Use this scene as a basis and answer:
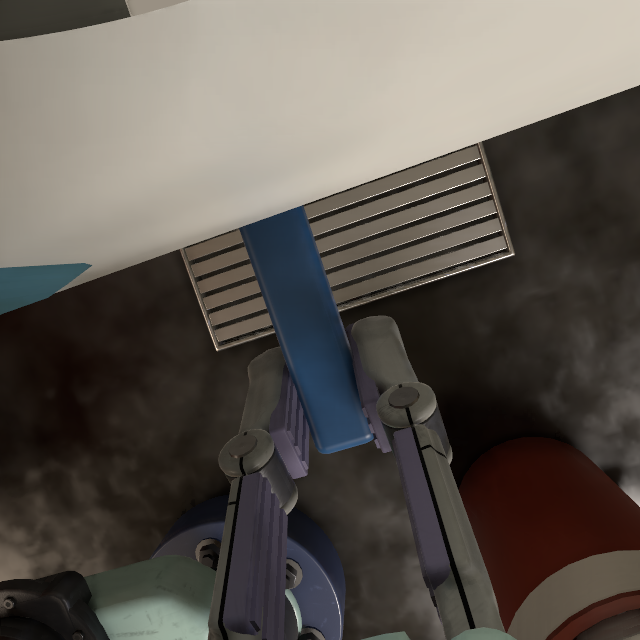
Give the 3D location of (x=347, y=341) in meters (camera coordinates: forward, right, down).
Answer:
(0.126, 0.007, 0.005)

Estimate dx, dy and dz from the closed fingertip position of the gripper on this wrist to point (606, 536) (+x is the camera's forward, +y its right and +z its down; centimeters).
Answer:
(14.1, 14.7, 9.5)

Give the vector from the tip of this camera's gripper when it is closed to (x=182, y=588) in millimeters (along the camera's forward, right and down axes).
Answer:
(139, -74, 121)

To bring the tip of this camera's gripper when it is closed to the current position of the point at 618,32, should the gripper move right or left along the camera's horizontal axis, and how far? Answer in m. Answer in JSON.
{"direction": "right", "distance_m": 0.020}

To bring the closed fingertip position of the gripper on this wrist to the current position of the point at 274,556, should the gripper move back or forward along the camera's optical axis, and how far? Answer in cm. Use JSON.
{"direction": "back", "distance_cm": 3.8}

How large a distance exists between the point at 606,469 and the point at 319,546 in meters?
0.238

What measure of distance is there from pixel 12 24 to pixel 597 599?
29.0 centimetres

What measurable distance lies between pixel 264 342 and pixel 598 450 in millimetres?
281

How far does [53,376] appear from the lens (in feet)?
1.463

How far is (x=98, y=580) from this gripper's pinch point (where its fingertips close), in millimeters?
238

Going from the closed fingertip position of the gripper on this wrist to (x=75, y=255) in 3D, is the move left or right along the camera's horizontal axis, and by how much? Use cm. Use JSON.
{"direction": "left", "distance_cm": 2.9}

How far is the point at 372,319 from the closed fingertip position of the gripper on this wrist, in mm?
22

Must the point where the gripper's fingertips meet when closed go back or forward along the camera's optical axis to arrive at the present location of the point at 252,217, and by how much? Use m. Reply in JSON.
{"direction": "back", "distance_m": 0.054}

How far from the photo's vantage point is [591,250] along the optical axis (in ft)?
1.281

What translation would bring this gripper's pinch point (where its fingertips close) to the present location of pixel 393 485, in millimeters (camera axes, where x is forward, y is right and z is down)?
(303, 59, 120)

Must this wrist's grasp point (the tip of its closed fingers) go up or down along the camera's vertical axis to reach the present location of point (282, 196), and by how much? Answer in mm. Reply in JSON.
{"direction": "up", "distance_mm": 33}

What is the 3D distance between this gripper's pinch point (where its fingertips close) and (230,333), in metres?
0.290

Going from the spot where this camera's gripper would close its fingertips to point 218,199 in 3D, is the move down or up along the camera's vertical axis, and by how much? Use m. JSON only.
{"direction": "up", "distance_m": 0.030}

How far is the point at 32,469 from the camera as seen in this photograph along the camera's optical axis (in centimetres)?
46.0

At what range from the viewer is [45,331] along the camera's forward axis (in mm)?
441
